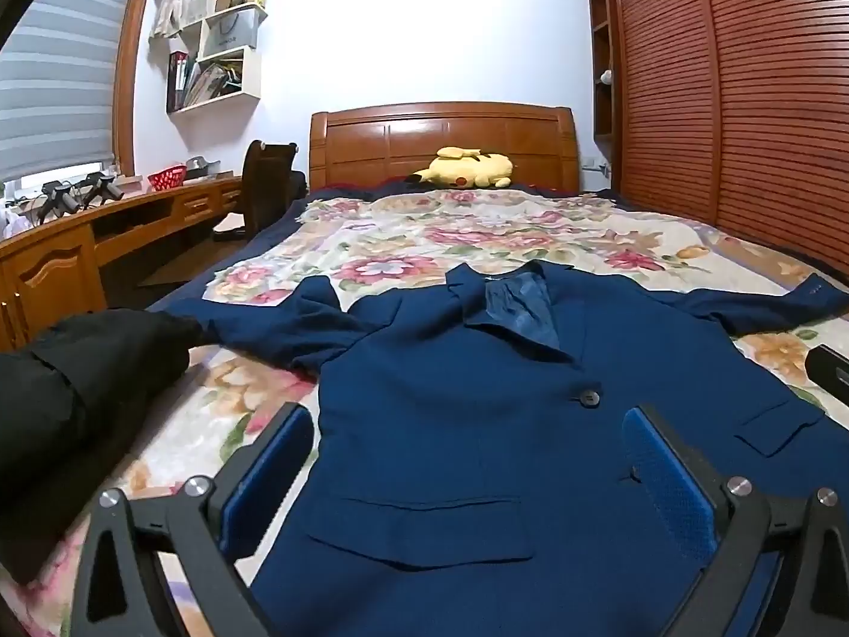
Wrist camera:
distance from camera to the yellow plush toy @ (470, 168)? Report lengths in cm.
164.6 centimeters

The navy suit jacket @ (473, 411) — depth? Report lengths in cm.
28.6 centimeters

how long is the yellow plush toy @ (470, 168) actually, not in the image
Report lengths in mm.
397 millimeters

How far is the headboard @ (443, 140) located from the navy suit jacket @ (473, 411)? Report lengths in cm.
176.7 centimeters

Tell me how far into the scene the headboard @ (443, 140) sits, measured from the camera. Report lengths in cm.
179.1 centimeters

